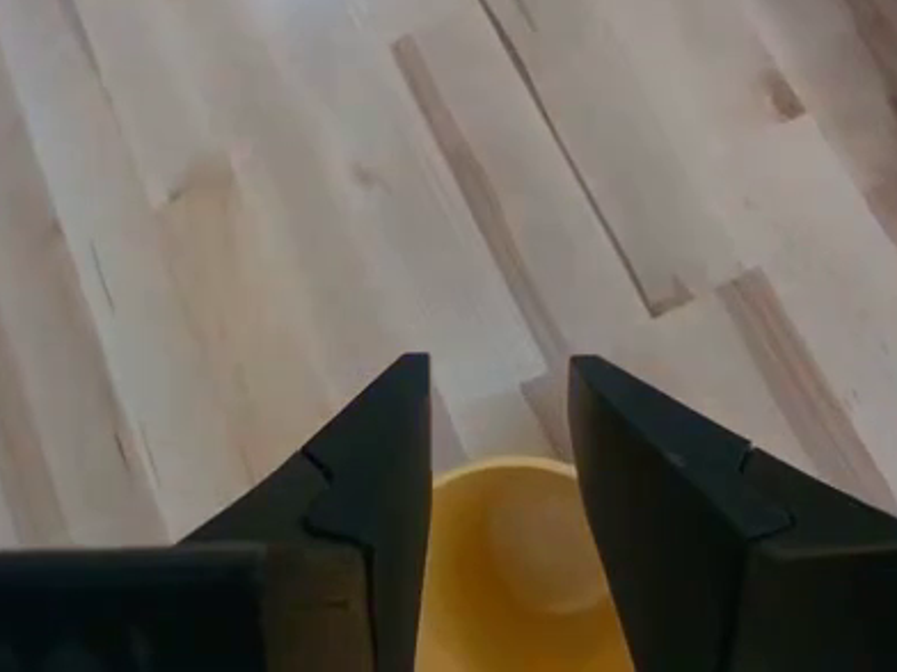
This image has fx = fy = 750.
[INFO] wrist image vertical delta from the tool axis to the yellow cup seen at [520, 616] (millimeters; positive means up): -167
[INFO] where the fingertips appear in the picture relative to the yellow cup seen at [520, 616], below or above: above
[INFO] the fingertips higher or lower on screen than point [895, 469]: higher
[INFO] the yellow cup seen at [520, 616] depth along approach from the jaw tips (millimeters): 118
